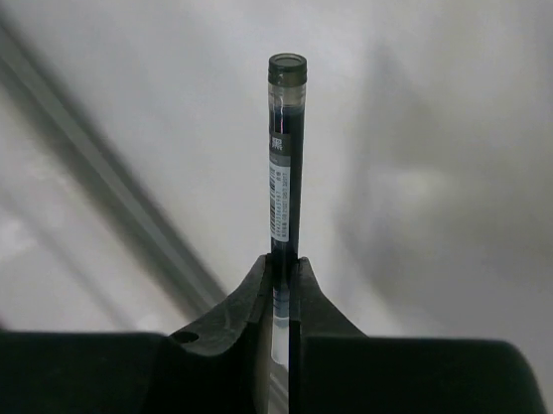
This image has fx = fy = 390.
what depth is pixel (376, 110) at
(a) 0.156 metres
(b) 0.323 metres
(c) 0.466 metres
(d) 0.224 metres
a
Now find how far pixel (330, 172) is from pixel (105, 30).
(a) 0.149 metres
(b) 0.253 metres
a
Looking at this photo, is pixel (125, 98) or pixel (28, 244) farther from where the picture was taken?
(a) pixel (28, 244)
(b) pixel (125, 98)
a
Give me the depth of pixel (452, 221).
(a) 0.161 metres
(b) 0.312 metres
a
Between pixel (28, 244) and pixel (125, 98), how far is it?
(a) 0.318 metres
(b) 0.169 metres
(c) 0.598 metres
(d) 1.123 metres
a
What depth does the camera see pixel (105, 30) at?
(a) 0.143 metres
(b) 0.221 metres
b
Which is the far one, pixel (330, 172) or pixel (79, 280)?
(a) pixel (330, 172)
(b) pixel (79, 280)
b
